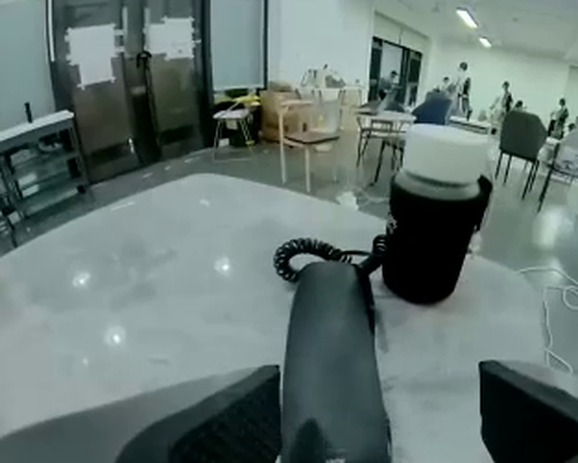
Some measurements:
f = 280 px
> If I'm looking through this camera, how far away is the black jar located at 436,233?
[A] 0.21 metres
[B] 0.12 metres
[C] 0.35 metres
[D] 0.07 metres
[A]
> please estimate depth for the phone located at 335,410
[A] 0.08 metres
[B] 0.11 metres
[C] 0.17 metres
[D] 0.05 metres
[B]
> Is the spot at 150,35 in front of the spot at 508,76, as seen from the camera?
[A] Yes
[B] No
[A]
> Give an estimate of the distance between the phone located at 335,410 and the black jar located at 436,233.
[A] 0.08 metres
[B] 0.06 metres
[C] 0.11 metres
[D] 0.16 metres
[D]
> Compare the depth of the spot at 481,30 and the spot at 440,135; which is closer to the camera?
[A] the spot at 440,135
[B] the spot at 481,30
[A]
> Who's farther from the camera here, the spot at 192,203 or the spot at 252,2?
[A] the spot at 192,203
[B] the spot at 252,2
[B]
